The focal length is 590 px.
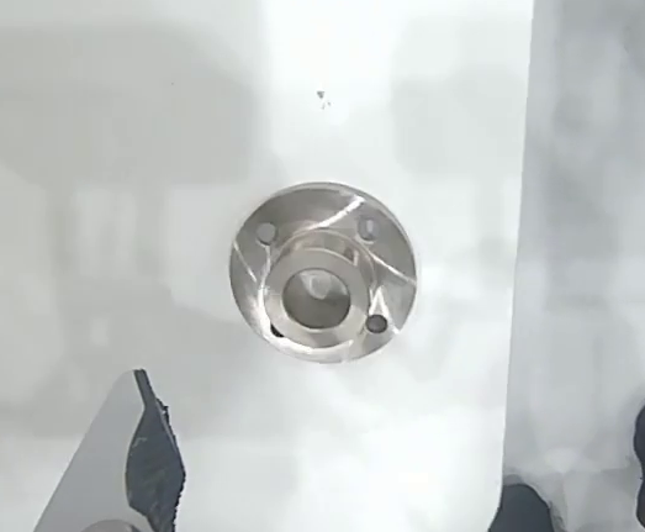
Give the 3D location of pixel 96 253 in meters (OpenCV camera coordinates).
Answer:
(-0.069, -0.003, 0.200)

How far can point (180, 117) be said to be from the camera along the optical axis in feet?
0.597

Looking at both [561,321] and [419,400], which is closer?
[419,400]

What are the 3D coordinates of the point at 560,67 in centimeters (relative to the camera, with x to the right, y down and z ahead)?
(28.1, -24.3, 71.4)

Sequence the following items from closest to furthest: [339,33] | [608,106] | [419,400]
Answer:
[339,33] < [419,400] < [608,106]

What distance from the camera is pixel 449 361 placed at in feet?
0.639

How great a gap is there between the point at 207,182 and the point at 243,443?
0.302 feet

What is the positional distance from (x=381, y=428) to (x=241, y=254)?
0.256ft

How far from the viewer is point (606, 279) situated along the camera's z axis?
0.790 meters

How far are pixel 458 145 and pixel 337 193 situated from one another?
3.8cm

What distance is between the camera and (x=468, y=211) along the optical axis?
178 mm

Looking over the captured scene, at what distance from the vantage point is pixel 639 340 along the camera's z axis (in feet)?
2.663

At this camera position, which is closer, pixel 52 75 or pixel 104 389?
pixel 52 75

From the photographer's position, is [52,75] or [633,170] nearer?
[52,75]

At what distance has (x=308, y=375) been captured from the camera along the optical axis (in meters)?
0.203

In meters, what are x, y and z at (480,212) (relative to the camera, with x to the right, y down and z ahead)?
(0.045, -0.016, 0.177)

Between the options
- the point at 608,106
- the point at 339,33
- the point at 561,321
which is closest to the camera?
the point at 339,33

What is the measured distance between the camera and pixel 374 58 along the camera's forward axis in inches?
6.64

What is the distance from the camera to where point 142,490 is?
0.326ft

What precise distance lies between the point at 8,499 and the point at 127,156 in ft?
0.473

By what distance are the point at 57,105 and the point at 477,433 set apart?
0.163 meters

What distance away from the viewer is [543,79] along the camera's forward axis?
72.0 cm

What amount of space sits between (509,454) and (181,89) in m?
0.861
